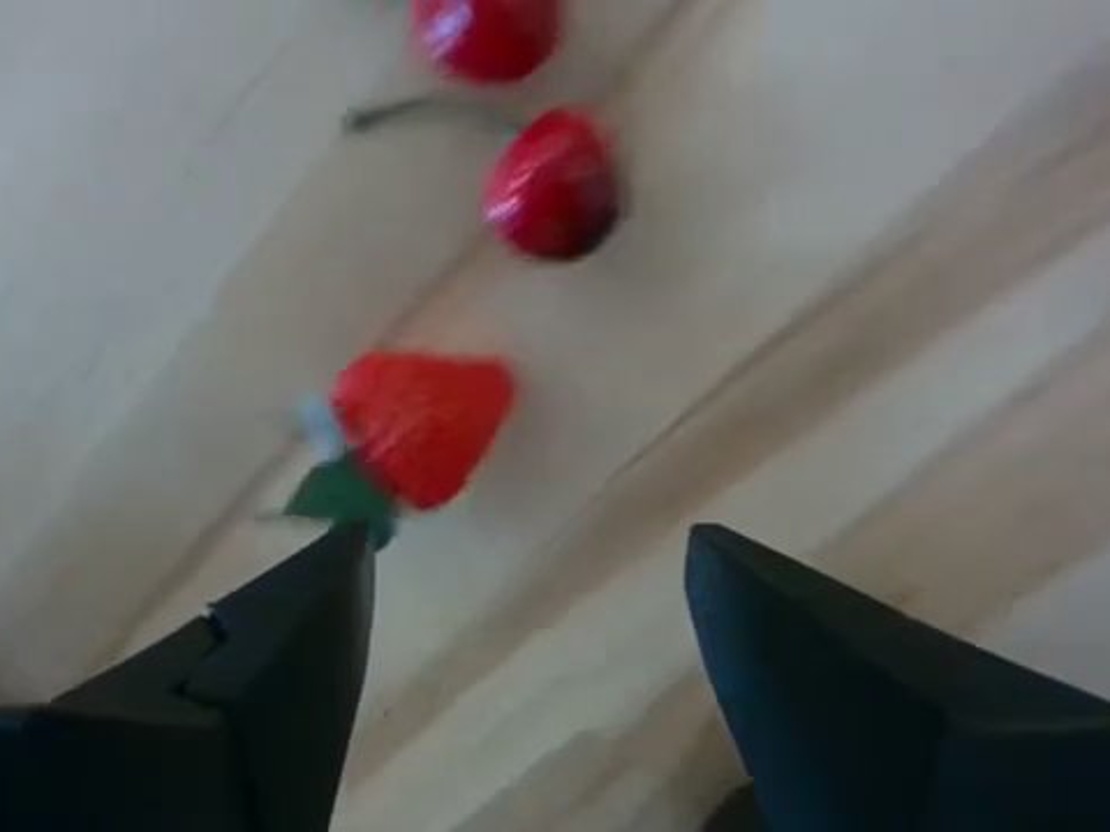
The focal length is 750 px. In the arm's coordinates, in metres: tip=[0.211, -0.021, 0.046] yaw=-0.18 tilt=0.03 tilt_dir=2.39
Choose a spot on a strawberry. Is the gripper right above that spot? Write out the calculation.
Strawberry: pixel (419, 428)
Going straight down, the gripper lands at: (520, 438)
Error right in the image ≈ -0.018 m
Error up in the image ≈ 0.011 m
Image right, in the arm's axes = (cos(yaw), sin(yaw)) = (cos(-0.18), sin(-0.18)) = (0.984, -0.179)
Image up, in the arm's axes = (-sin(yaw), cos(yaw)) = (0.179, 0.984)
Move = error right · image right + error up · image up = -0.018 · (0.984, -0.179) + 0.011 · (0.179, 0.984) = (-0.016, 0.014) m
Goal = tip + move = (0.211, -0.021) + (-0.016, 0.014) = (0.195, -0.007) m
Length of the move = √((-0.016)² + 0.014²) = 0.021 m
Lined up (within 0.02 m)? 0.021 ≥ 0.02, so no
